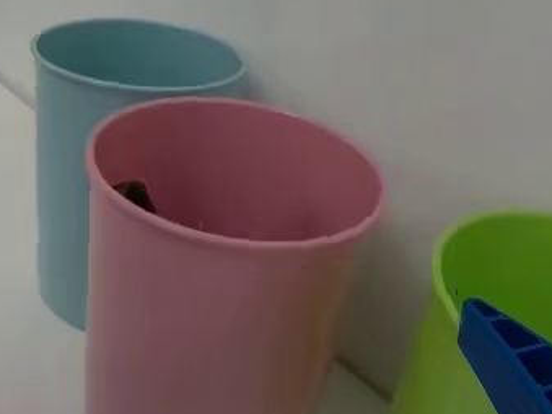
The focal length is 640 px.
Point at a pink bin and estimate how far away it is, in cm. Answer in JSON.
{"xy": [210, 346], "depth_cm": 31.2}
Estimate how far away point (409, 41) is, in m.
0.428
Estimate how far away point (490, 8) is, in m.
0.382
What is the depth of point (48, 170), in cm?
49.2
